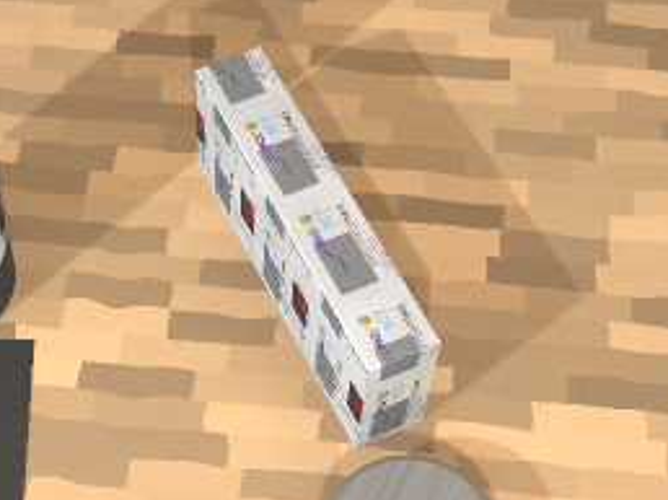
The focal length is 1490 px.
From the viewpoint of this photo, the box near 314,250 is 0.735 m away.
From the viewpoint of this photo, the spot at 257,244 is 0.806 m away.
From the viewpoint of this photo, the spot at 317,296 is 0.736 m away.
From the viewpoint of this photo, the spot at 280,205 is 0.748 m away.
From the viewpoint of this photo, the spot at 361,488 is 0.724 m away.
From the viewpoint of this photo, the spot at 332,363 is 0.754 m away.
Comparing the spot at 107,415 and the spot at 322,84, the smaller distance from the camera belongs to the spot at 107,415.
